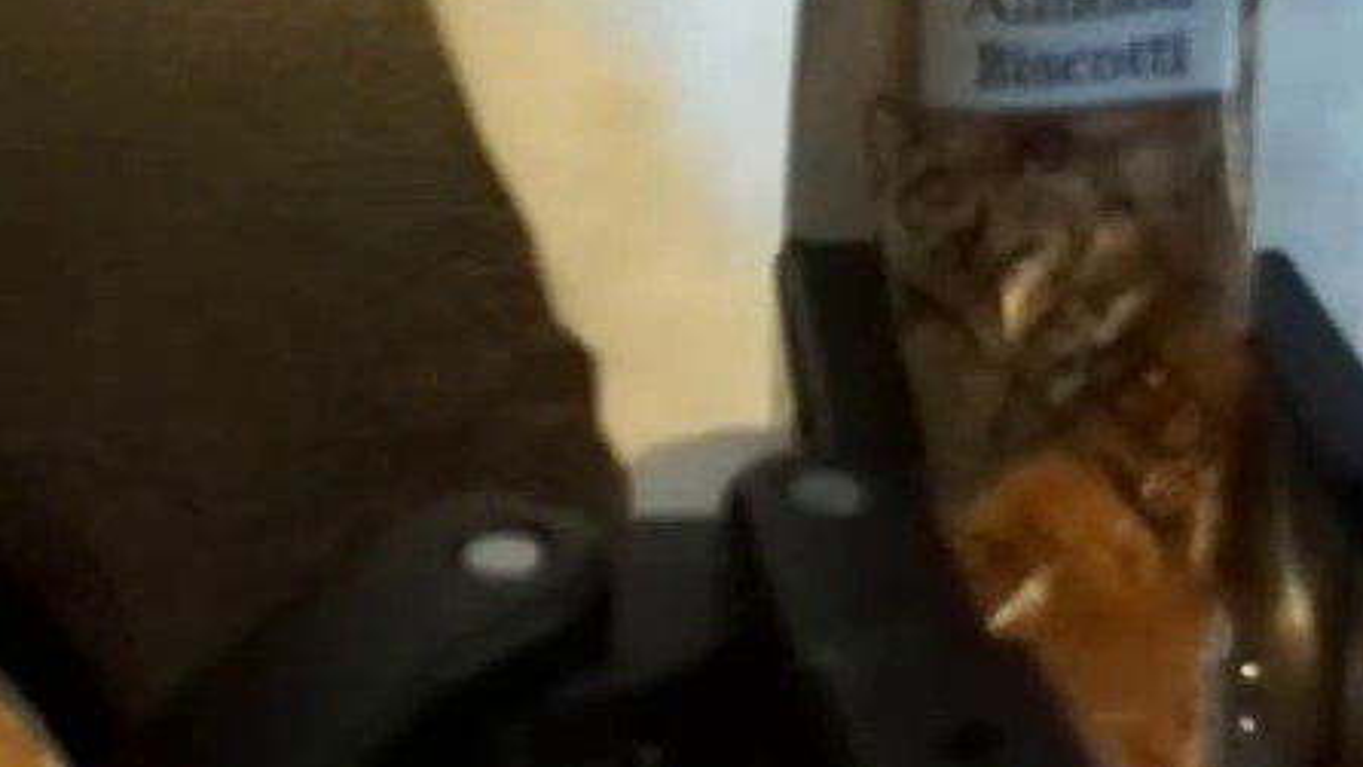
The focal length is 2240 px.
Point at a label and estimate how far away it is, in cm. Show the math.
Pixel: (1074, 32)
Opposite edges: (920, 38), (1238, 19)
Apparent span = sqrt((1238 - 920)^2 + (38 - 19)^2) = 319 px
Physical span: about 2.1 cm
Distance from the camera = focal length * physical span / apparent span = 2240 * 2.1 / 319 = 14.7 cm
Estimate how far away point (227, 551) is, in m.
0.30
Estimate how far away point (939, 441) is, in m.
0.15
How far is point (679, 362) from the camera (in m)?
0.24
